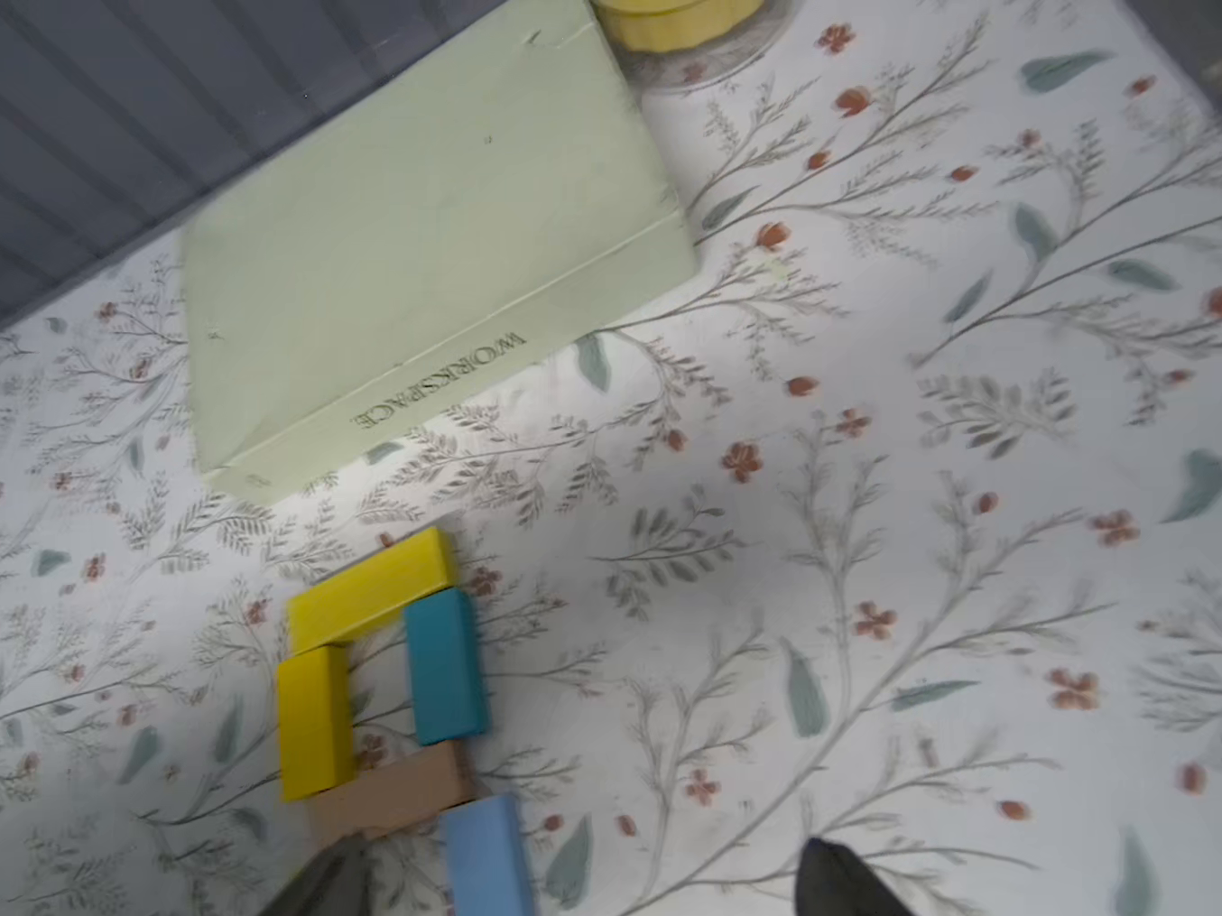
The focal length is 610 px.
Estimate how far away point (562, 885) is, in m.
0.242
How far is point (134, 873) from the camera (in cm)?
31.4
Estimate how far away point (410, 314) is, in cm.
29.6
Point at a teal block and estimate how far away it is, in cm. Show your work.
Position in the image: (447, 670)
Endpoints: (409, 670), (480, 660)
Size in pixels = sqrt((480 - 409)**2 + (670 - 660)**2) = 72 px
Real size ~ 3.4 cm
Distance from the camera = focal length * real size / size in pixels = 610 * 3.4 / 72 = 28.8 cm
